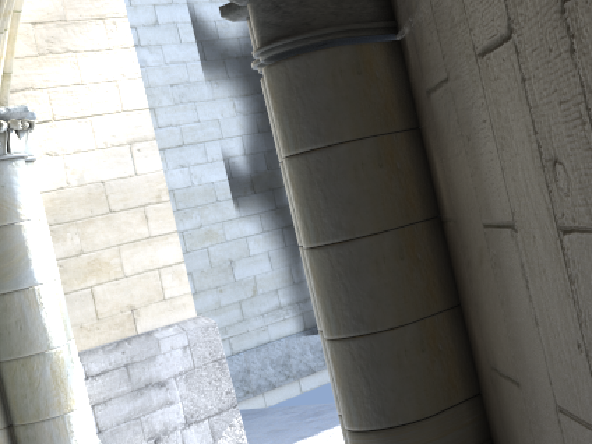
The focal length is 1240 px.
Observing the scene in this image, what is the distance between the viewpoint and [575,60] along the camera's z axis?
1.72 metres

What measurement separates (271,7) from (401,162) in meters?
0.50

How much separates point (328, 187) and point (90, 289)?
221 cm

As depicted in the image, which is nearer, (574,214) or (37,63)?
(574,214)

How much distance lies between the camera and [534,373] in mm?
2476

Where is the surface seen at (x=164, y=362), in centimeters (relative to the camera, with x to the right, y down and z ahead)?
(-55, 58, 514)

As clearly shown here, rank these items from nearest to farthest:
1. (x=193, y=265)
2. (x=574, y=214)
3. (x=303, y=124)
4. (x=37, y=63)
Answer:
(x=574, y=214)
(x=303, y=124)
(x=37, y=63)
(x=193, y=265)

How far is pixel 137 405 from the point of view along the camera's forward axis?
5.01 m

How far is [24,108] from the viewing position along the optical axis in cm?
438

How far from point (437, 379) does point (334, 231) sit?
1.48ft

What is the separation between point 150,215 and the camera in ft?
17.2

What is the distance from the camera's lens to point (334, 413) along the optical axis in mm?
6817

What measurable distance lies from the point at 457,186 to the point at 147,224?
260cm

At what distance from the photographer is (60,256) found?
489cm

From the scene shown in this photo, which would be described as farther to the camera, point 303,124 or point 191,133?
point 191,133

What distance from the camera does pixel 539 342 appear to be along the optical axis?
2.36m

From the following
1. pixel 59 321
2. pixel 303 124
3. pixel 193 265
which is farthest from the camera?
pixel 193 265

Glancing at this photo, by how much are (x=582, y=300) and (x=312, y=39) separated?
1.22 m

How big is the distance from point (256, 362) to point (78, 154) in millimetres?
3469

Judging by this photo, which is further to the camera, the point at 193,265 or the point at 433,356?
the point at 193,265

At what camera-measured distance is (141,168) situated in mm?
5263

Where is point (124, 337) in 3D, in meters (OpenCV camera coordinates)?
(-0.70, 0.47, 5.06)

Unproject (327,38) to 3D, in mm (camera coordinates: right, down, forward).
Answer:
(75, -443, 2982)
